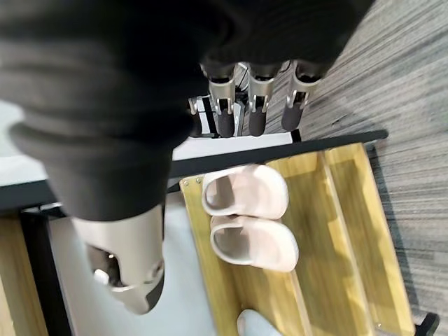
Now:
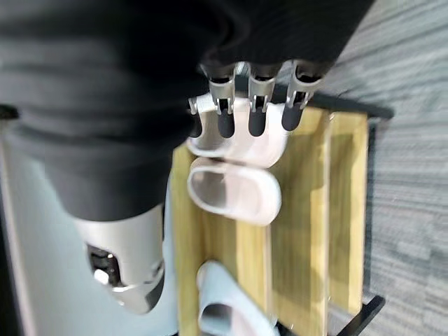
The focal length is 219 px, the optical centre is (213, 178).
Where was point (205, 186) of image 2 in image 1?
[226, 240]
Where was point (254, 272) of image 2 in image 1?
[291, 316]
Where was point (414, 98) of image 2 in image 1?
[402, 116]
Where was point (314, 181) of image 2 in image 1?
[328, 214]
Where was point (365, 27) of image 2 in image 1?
[339, 65]
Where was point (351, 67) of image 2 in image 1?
[335, 100]
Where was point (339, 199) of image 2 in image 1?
[360, 222]
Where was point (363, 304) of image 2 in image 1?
[416, 325]
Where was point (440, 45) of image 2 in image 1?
[411, 67]
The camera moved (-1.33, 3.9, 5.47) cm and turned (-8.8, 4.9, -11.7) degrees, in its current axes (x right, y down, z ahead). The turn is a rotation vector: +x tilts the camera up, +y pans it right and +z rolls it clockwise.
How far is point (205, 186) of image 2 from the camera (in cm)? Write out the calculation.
Match in image 1: (226, 240)
Lens distortion: small
With the camera's turn undone = (226, 240) rotated by (8.8, -4.9, 11.7) degrees = (198, 205)
Shift in y = 205 - 186 = 19 px
Pixels from centre = 205 - 178 = 27 px
Depth = (focal length * move down - pixels from centre * move ahead) / shift = (219 * 3.9 - 27 * 5.47) / 19 = (854.1 - 147.69) / 19 = 706.41 / 19 = 37.2 cm
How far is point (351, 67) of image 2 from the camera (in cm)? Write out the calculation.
Match in image 1: (335, 100)
Lens distortion: small
With the camera's turn undone = (335, 100) rotated by (8.8, -4.9, 11.7) degrees = (334, 90)
Shift in y = 90 - 67 = 23 px
Pixels from centre = 90 - 178 = -88 px
Depth = (focal length * move down - pixels from centre * move ahead) / shift = (219 * 3.9 - (-88) * 5.47) / 23 = (854.1 - (-481.36)) / 23 = 1335.46 / 23 = 58.1 cm
